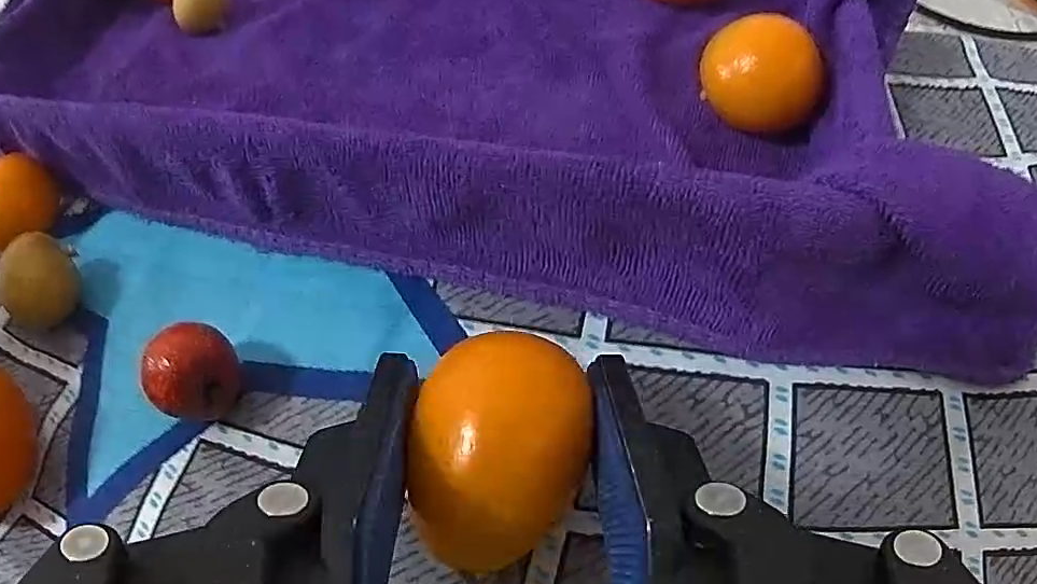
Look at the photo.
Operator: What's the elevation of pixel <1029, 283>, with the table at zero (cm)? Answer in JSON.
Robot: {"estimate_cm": 2.5}
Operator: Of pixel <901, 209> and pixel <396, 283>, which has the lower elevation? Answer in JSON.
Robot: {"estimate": "pixel <396, 283>"}
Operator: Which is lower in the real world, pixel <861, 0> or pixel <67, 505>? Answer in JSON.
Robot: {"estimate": "pixel <67, 505>"}
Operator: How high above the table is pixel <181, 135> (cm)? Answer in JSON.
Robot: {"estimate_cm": 3.5}
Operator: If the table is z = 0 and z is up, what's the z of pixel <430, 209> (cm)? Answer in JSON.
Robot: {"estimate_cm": 2.3}
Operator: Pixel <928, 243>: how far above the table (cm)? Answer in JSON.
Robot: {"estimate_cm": 3.2}
